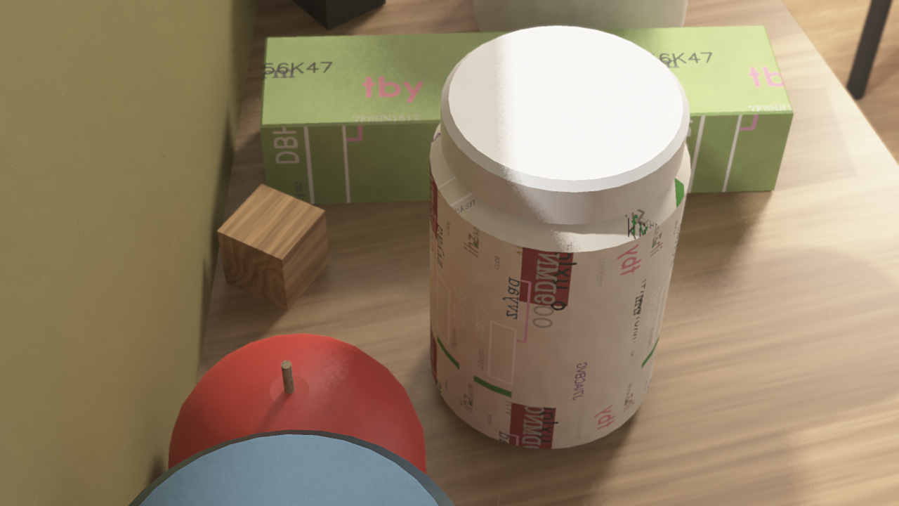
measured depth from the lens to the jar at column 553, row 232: 0.332 m.
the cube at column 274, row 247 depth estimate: 0.422 m.
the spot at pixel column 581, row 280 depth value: 0.340 m.
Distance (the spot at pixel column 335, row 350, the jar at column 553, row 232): 0.066 m.
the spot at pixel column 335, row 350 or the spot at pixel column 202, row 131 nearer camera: The spot at pixel column 335, row 350.
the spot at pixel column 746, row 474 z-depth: 0.396 m.
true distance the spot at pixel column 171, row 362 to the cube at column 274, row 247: 0.060 m.
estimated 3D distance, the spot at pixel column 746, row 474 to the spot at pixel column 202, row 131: 0.194 m.
